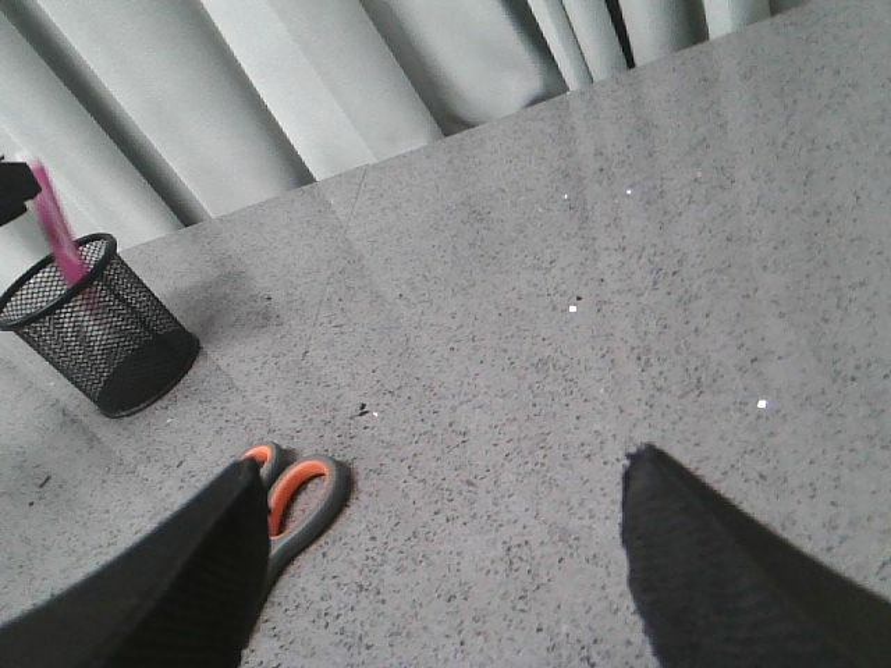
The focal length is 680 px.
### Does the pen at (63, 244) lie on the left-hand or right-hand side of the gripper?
Left

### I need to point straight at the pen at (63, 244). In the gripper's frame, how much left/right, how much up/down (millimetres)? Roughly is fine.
Left 252 millimetres, then down 42 millimetres

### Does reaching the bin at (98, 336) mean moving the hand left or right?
Left

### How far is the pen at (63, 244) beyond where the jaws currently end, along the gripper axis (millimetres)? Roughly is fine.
Around 348 millimetres

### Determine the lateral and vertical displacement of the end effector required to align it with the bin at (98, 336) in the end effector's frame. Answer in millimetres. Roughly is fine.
Left 224 millimetres, then down 95 millimetres

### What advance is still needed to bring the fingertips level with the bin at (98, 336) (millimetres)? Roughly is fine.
Around 318 millimetres

